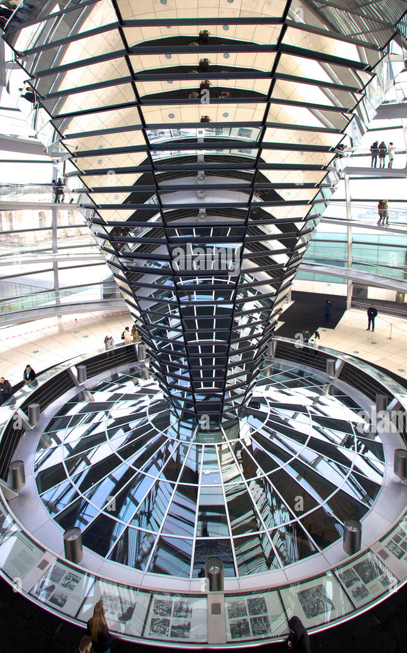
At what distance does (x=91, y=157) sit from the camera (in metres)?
8.40

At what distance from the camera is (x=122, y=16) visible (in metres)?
5.76

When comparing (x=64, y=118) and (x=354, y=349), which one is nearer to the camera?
(x=64, y=118)

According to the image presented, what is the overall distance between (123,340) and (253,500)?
12.6m

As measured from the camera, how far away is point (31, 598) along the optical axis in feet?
29.0

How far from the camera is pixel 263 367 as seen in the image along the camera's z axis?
18272 mm

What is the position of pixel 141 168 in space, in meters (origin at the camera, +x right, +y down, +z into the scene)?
(-1.08, -2.77, 7.88)

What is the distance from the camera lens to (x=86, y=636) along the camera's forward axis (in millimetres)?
7512

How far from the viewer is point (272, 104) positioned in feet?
23.9

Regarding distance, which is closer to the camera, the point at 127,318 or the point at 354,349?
the point at 354,349

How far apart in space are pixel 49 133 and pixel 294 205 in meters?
4.95

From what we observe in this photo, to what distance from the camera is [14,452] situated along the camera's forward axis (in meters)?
13.7

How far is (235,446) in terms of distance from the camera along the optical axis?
12.6 metres

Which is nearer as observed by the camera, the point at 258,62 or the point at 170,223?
the point at 258,62

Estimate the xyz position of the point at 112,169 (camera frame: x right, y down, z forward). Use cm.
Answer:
(-167, -288, 825)

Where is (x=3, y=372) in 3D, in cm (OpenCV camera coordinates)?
(-815, 185, 1904)

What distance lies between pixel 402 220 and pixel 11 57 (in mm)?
18210

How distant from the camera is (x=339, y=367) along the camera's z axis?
17719mm

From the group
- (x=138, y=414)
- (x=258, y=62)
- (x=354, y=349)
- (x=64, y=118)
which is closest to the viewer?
(x=258, y=62)

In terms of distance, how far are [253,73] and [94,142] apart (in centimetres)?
318

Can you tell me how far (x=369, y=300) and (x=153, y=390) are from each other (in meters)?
15.5

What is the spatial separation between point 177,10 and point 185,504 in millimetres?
9900

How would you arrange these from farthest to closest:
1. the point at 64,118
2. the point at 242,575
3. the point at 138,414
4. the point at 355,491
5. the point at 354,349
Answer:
the point at 354,349 > the point at 138,414 > the point at 355,491 > the point at 242,575 > the point at 64,118
